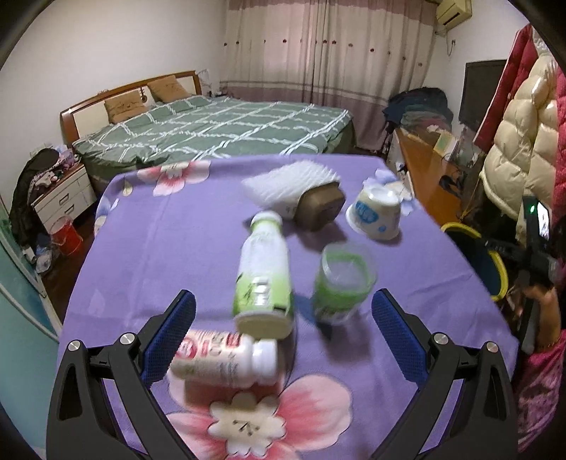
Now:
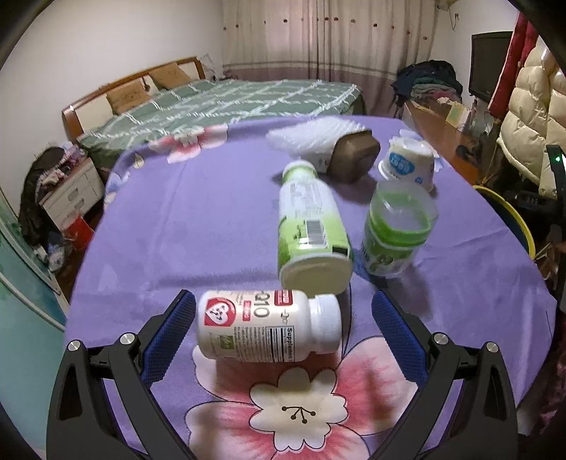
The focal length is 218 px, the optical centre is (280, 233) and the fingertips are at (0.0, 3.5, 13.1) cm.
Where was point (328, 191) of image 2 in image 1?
[283, 248]
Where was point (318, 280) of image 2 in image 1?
[263, 328]
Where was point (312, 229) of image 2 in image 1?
[261, 288]
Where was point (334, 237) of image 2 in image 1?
[276, 297]
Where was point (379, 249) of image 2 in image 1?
[322, 302]
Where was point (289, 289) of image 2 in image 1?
[240, 333]
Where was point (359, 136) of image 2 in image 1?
[326, 188]
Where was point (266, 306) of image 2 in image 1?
[219, 346]
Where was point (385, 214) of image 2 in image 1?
[324, 278]
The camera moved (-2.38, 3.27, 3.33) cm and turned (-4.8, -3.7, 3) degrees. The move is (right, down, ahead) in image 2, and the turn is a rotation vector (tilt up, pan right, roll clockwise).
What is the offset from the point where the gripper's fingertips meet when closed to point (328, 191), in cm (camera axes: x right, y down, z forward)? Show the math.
Match in image 1: (283, 248)
Lens distortion: small
Without the rotation = (283, 248) rotated by (4.8, 3.7, -3) degrees = (297, 229)
Disparity in y = 229 - 191 = 38 px
Pixels from centre = 229 - 233 = -4 px
Depth = (focal length * move down - pixels from centre * move ahead) / disparity = (218 * 3.27 - (-4) * 3.33) / 38 = (712.86 - (-13.32)) / 38 = 726.18 / 38 = 19.1 cm
Right of the camera ~ 4.3 cm
Down from the camera ~ -3.8 cm
Offset = (right, down, depth) - fingertips = (4.3, -3.8, 19.1) - (0.0, 3.5, 13.1) = (4.3, -7.3, 6.0) cm
Is that point where the fingertips would close? no
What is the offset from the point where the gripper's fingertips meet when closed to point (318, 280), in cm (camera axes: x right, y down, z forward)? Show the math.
Match in image 1: (263, 328)
Lens distortion: small
Without the rotation = (263, 328) rotated by (4.8, 3.7, -3) degrees = (282, 307)
Disparity in x = 282 - 318 = -36 px
Pixels from centre = 282 - 280 = 2 px
Depth = (focal length * move right - pixels from centre * move ahead) / disparity = (218 * (-2.38) - 2 * 3.33) / (-36) = (-518.84 - 6.66) / (-36) = -525.5 / (-36) = 14.6 cm
Right of the camera = (x - centre x) * depth / focal length = (318 - 280) * 14.6 / 218 = 2.5 cm
Down from the camera = (y - centre y) * depth / focal length = (280 - 233) * 14.6 / 218 = 3.1 cm
Offset = (right, down, depth) - fingertips = (2.5, 3.1, 14.6) - (0.0, 3.5, 13.1) = (2.5, -0.4, 1.5) cm
Is that point where the fingertips would close? no
